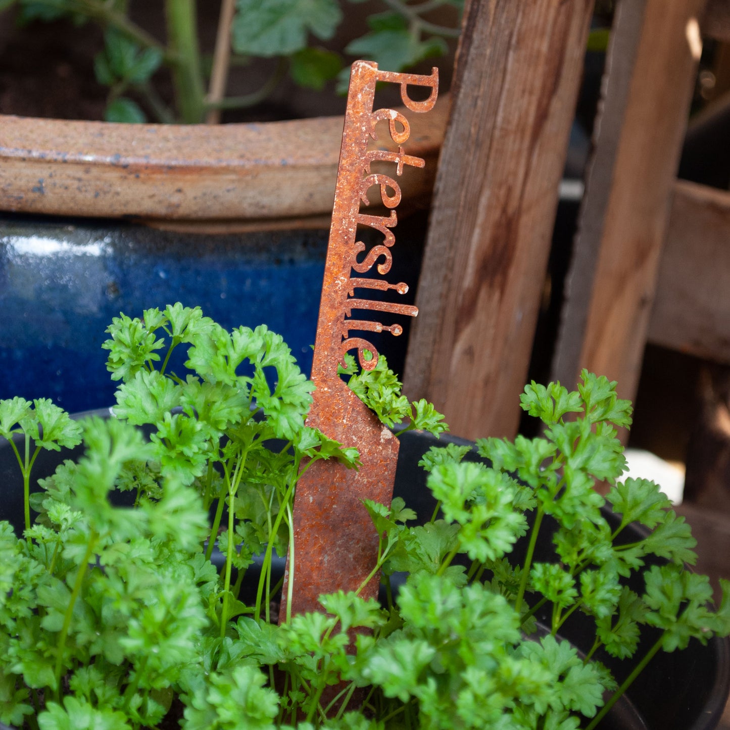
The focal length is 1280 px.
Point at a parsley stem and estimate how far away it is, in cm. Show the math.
Position in the image: (70, 611)
Opposite edges: (57, 698), (92, 529)
Apparent span = √((92 − 57)² + (698 − 529)²) = 173 px
True span ≈ 5.2 cm
Depth = focal length × true span ÷ apparent span = 1280 × 5.2 ÷ 173 = 38.5 cm
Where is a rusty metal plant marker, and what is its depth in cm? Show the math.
Position in the image: (337, 406)
Opposite edges: (320, 608), (377, 65)
Apparent span = √((377 − 320)² + (608 − 65)²) = 546 px
True span ≈ 20.0 cm
Depth = focal length × true span ÷ apparent span = 1280 × 20.0 ÷ 546 = 46.9 cm
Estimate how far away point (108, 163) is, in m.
0.601
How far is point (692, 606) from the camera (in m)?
0.430
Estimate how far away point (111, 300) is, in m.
0.635
